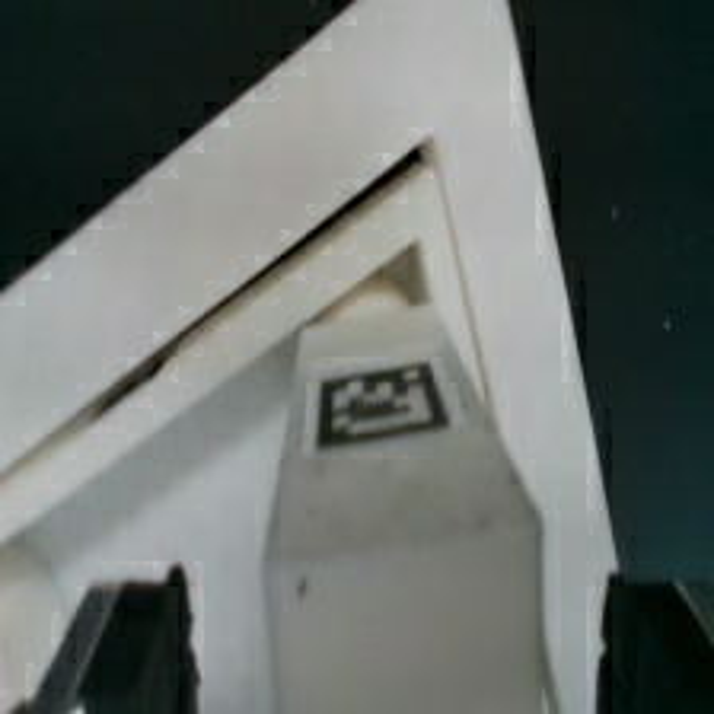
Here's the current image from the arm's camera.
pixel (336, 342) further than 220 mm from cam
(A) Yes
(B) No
(B)
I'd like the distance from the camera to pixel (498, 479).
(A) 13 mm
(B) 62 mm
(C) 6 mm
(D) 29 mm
(B)
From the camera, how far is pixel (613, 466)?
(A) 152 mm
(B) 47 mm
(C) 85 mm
(A)
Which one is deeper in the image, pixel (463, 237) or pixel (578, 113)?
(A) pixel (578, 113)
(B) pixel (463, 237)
(A)
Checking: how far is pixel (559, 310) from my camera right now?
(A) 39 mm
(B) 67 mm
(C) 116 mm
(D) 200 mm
(C)
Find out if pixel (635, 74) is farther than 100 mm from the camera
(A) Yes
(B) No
(A)
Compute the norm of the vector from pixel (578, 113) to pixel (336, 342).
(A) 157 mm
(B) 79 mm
(B)
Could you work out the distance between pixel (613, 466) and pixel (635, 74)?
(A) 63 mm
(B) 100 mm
(A)
